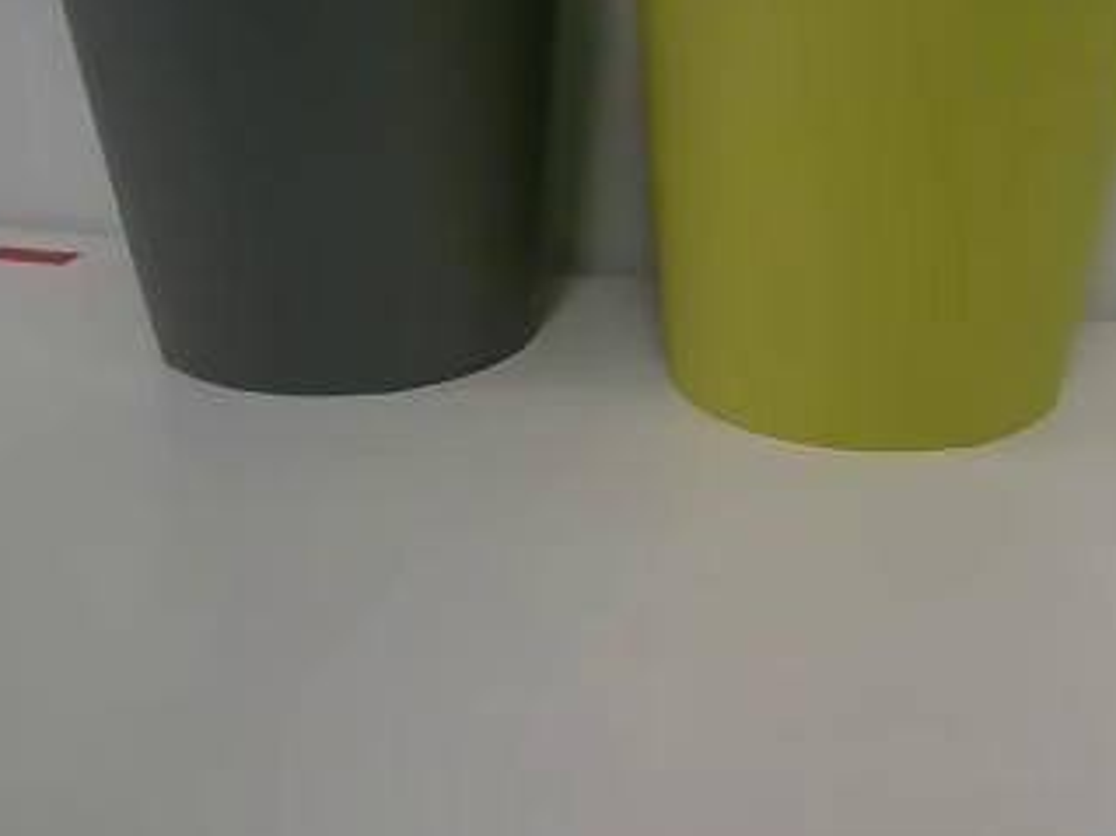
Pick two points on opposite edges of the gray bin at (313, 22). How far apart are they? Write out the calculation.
Actual size ≈ 16.7 cm
Edges: (72, 30), (550, 60)
Size in the image = √((550 - 72)² + (60 - 30)²) = 479 px
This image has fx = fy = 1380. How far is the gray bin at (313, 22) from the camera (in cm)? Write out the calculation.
Distance from the camera = focal length × actual size / size in the image = 1380 × 16.7 / 479 = 48.1 cm
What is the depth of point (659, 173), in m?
0.50
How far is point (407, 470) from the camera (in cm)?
46.7
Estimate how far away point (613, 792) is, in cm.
32.0
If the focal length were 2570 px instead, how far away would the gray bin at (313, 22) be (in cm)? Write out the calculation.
Distance from the camera = focal length × actual size / size in the image = 2570 × 16.7 / 479 = 89.6 cm
